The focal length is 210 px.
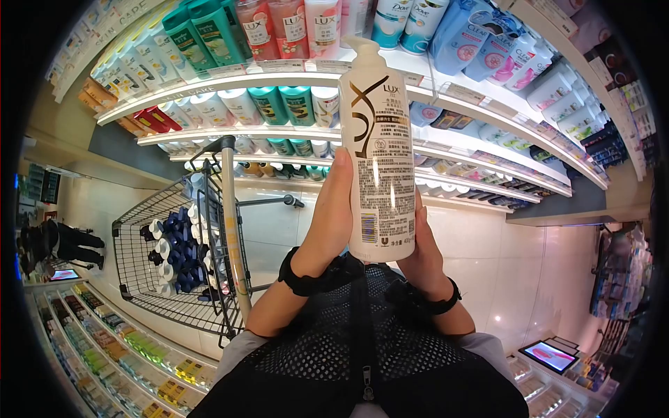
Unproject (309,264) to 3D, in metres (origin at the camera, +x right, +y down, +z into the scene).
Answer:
(-0.033, 0.050, 0.208)

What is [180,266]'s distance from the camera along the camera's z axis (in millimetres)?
669

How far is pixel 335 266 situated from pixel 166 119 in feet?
2.648

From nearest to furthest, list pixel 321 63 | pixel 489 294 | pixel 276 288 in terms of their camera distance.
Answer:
pixel 276 288 < pixel 321 63 < pixel 489 294

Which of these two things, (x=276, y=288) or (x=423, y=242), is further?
(x=276, y=288)

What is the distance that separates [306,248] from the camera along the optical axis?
0.683ft

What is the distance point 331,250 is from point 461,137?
0.761 meters

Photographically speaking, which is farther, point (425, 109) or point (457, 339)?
point (425, 109)

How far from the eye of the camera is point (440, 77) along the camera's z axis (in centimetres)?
38.2

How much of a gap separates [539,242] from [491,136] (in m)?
1.930

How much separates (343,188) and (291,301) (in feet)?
0.614

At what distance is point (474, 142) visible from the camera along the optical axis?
0.689 metres

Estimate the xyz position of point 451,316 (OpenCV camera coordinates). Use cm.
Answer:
(17.1, 16.0, 27.6)

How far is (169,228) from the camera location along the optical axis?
689 mm

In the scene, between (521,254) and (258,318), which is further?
(521,254)

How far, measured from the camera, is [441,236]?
141.7cm

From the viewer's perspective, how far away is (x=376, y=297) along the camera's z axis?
0.351 meters

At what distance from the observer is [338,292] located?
36.6 centimetres

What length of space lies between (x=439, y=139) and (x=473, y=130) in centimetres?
18.6

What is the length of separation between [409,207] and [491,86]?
0.504 metres

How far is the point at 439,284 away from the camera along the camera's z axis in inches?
8.32

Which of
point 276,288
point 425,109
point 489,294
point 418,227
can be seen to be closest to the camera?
point 418,227

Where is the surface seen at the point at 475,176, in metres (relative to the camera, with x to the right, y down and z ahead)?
(0.676, -0.193, 0.927)
